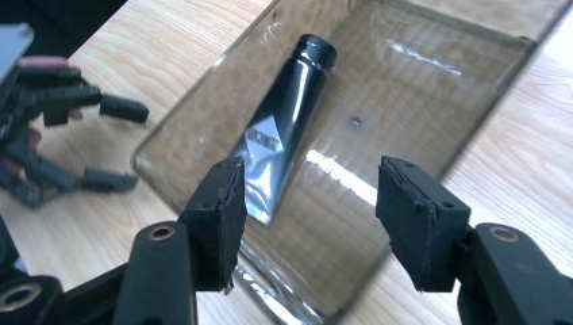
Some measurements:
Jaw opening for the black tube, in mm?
41
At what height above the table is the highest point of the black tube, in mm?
39
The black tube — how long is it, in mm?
135
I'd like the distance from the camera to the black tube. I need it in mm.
224
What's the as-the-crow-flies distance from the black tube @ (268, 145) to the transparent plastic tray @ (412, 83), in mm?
128
